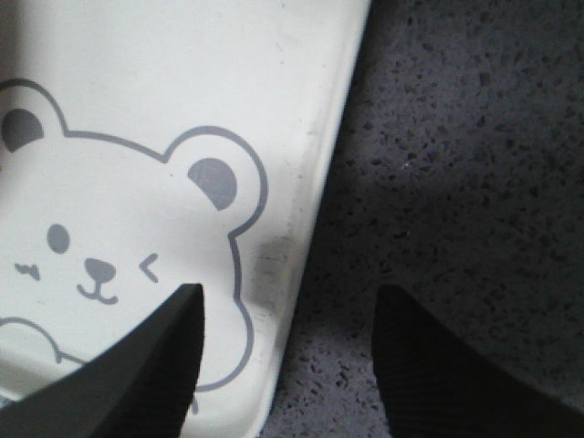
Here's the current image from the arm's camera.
Q1. What is the Euclidean distance from the gripper fingertips to the bear? [mm]
A1. approximately 68 millimeters

